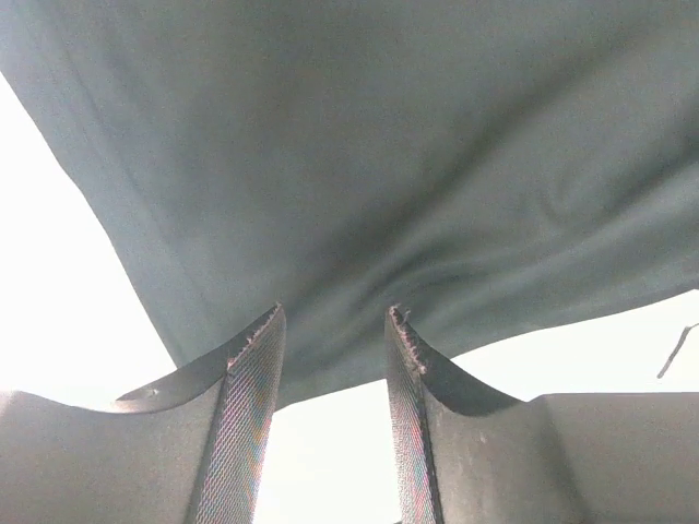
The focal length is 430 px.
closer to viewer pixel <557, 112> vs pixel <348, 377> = Pixel <557, 112>.
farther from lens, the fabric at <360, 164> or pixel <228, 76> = The fabric at <360, 164>.
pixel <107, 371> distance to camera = 206 mm.
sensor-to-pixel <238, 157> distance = 158 mm.
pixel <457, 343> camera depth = 268 mm.
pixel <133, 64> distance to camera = 131 mm.
